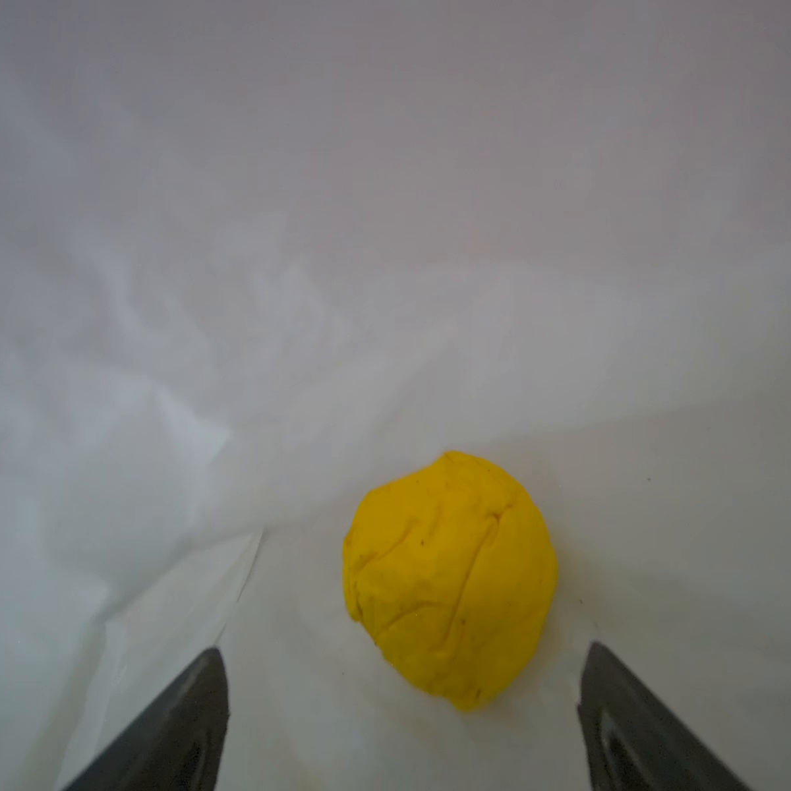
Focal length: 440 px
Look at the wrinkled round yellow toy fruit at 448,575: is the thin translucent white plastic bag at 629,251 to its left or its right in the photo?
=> right
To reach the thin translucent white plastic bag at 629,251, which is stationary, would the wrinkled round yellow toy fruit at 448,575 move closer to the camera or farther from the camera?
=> farther
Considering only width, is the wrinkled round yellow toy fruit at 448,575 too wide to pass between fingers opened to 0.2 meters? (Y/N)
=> N
